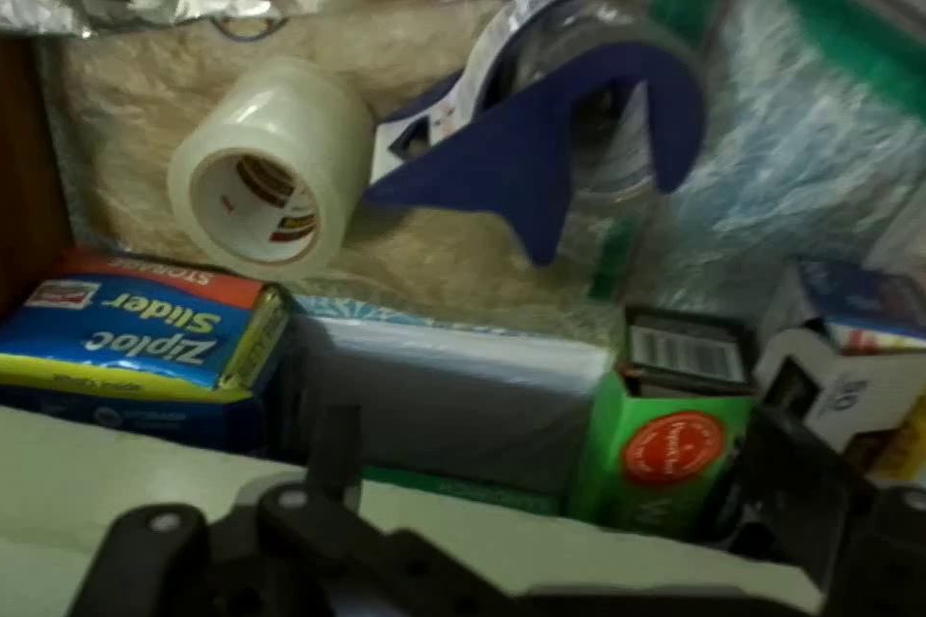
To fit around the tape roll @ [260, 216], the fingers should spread 5.4 cm.
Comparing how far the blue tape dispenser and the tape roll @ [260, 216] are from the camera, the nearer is the blue tape dispenser.
